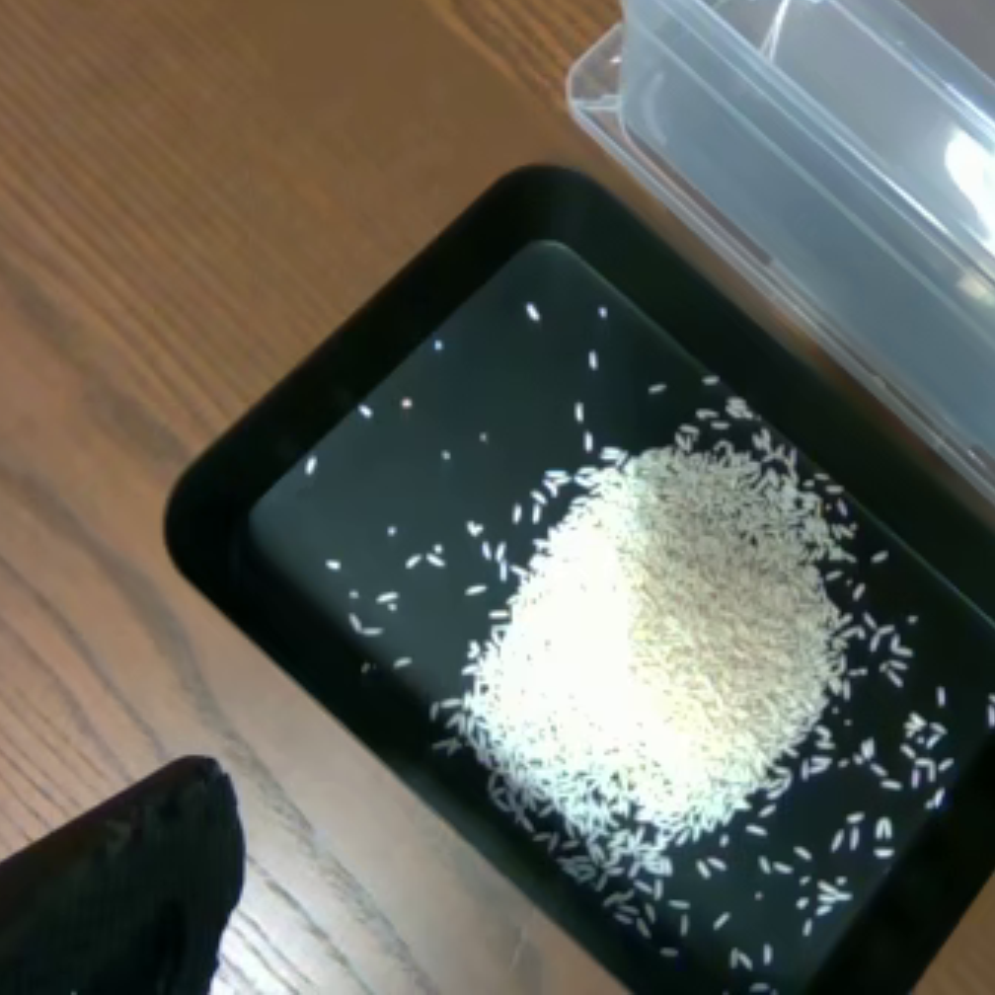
how far forward must the claw go to be level with the black tray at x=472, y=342 26.9cm.
what sideways move puts the gripper in line with the black tray? Left 6.1cm.
